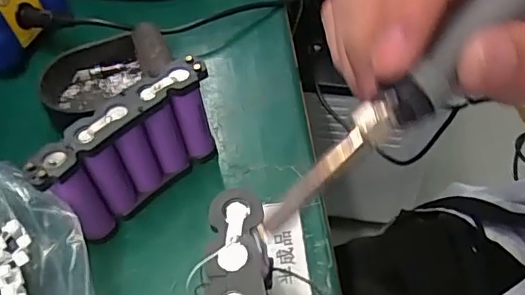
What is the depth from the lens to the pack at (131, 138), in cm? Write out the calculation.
Edge pixels: (40, 189), (203, 62)
Actual size across the line of sight ≈ 13.0 cm
Size in pixels = √((203 - 40)² + (189 - 62)²) = 207 px
Focal length ≈ 530 px
Depth = focal length × actual size / size in pixels = 530 × 13.0 / 207 = 33.3 cm
